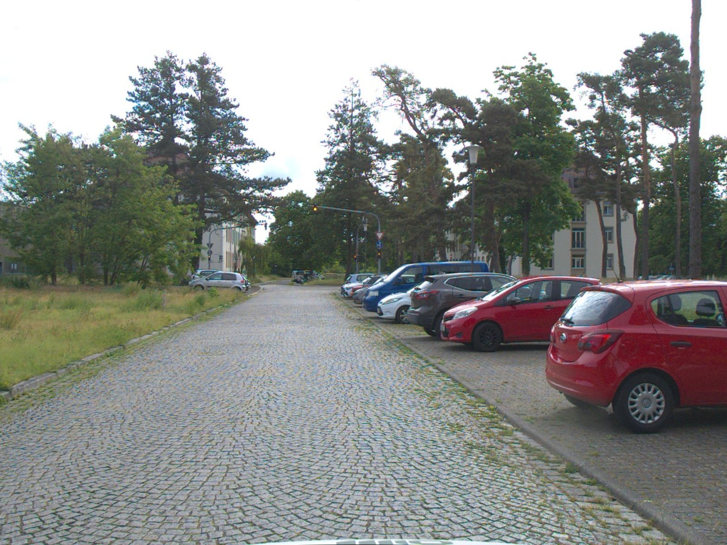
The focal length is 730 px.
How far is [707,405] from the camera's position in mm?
7659

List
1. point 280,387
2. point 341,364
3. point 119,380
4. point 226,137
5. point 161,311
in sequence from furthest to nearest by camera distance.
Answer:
point 226,137
point 161,311
point 341,364
point 119,380
point 280,387

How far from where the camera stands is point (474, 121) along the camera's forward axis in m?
51.9

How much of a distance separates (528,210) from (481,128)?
15.0 meters

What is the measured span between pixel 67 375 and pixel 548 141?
54798mm

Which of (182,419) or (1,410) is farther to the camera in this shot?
(1,410)

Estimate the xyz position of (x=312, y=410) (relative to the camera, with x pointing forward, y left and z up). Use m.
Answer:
(8.05, 0.56, -1.44)

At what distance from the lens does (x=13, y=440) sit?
23.0 feet

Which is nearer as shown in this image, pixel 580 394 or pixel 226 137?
pixel 580 394

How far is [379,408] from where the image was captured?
840cm

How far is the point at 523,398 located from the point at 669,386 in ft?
7.58

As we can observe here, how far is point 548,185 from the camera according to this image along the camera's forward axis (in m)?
59.8

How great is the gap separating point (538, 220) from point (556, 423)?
2148 inches

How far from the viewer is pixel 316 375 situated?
10917 millimetres

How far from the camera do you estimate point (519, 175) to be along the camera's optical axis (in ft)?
167

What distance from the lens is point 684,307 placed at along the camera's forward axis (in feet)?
28.1

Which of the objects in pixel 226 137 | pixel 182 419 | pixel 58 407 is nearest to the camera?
pixel 182 419

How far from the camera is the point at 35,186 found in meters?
43.4

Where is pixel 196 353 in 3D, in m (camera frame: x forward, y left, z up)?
(14.27, 3.24, -1.51)

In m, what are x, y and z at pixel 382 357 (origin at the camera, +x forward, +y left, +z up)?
(13.75, -0.35, -1.52)

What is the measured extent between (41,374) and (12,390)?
1.43 m

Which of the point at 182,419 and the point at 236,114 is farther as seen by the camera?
the point at 236,114

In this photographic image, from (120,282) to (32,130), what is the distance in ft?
35.4
